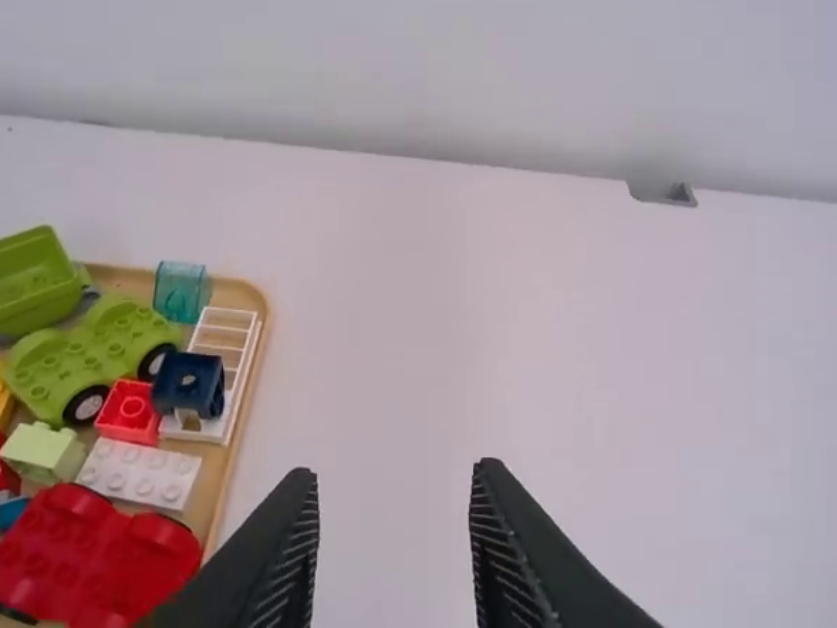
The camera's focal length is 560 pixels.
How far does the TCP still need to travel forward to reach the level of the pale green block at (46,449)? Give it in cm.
about 15.8 centimetres
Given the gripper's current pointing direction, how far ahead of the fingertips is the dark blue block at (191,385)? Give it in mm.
about 183 millimetres
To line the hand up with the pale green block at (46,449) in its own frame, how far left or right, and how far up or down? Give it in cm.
18.8 centimetres to the left, 13.3 centimetres down
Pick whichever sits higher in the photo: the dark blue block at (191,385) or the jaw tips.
the dark blue block at (191,385)
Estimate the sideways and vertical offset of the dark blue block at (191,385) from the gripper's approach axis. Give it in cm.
11.3 centimetres to the left, 10.9 centimetres down
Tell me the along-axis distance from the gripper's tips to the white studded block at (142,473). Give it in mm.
about 164 millimetres
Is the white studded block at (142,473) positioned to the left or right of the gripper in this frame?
left
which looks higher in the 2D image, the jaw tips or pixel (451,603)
the jaw tips
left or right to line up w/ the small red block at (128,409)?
left
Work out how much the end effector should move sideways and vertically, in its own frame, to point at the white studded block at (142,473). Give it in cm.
14.2 centimetres to the left, 15.6 centimetres down
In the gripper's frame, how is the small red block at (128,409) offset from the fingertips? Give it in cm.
15.6 centimetres to the left, 13.1 centimetres down, 18.9 centimetres forward
